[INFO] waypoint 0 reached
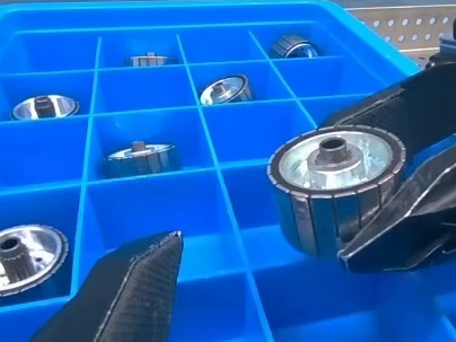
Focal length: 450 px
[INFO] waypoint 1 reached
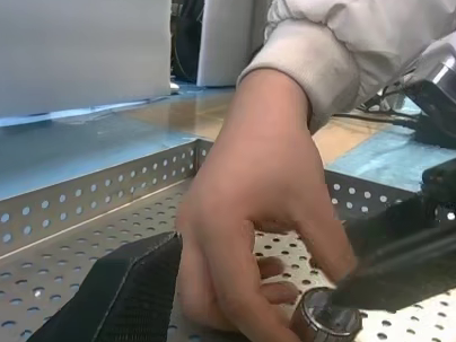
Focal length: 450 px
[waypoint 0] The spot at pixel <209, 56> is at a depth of 31 centimetres.
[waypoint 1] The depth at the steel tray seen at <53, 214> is 32 centimetres.
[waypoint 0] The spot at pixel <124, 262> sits 8 centimetres from the camera.
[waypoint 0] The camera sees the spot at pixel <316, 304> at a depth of 15 centimetres.
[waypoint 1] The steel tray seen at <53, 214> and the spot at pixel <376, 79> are 24 centimetres apart.
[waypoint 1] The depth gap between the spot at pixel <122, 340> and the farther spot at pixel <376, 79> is 22 centimetres.
